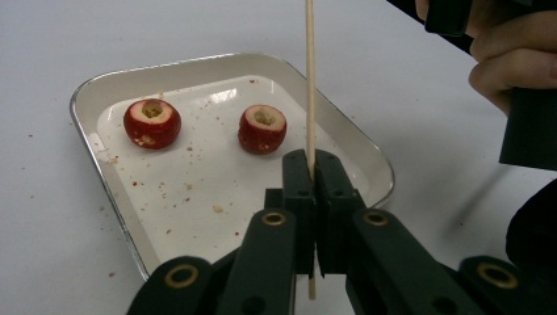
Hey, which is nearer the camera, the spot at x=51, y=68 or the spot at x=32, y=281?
the spot at x=32, y=281
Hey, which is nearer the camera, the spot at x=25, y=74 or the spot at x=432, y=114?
the spot at x=25, y=74
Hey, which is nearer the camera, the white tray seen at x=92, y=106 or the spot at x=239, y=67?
the white tray seen at x=92, y=106
